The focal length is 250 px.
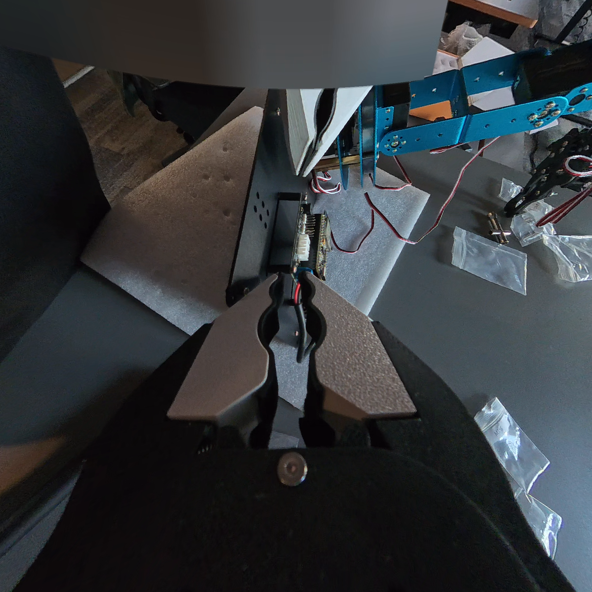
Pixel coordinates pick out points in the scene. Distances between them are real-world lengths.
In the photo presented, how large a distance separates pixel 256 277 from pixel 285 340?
0.103m

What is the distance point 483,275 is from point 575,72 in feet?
0.581

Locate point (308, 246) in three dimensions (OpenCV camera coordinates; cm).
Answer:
(0.9, -3.5, 17.5)

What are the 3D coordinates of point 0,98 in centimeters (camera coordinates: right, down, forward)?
(-18.9, -12.6, 15.8)

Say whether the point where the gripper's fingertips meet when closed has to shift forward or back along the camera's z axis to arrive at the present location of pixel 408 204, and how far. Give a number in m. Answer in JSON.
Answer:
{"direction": "forward", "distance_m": 0.166}

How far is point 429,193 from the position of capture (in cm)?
33.5

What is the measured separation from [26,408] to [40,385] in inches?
0.68

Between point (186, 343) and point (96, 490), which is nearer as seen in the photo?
point (96, 490)

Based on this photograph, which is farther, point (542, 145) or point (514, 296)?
point (542, 145)

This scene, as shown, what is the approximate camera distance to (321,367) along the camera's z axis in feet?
0.253

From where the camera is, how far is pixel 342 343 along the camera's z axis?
8.6cm

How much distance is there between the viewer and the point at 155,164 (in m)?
1.657

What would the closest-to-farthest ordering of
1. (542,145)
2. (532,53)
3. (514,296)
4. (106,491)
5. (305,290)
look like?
(106,491), (305,290), (532,53), (514,296), (542,145)

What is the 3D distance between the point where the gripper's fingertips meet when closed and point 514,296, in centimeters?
28.5

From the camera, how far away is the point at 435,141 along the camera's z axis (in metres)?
0.215

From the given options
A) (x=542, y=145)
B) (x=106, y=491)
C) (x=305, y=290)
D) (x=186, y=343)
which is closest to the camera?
(x=106, y=491)

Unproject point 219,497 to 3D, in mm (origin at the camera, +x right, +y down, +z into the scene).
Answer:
(-14, 38, 46)

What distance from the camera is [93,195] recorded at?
0.244 metres

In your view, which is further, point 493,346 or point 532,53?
point 493,346

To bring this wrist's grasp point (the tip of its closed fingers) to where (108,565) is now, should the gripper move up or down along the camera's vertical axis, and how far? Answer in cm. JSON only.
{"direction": "down", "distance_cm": 5.5}

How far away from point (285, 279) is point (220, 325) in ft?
0.276

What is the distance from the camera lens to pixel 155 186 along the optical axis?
0.272 m

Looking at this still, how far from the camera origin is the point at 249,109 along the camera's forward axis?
1.194ft

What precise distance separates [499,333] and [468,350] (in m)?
0.045

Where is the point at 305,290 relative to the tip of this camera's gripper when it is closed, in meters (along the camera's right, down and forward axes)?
(0.006, 0.010, -0.029)

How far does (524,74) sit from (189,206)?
318 mm

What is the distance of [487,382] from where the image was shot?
0.795ft
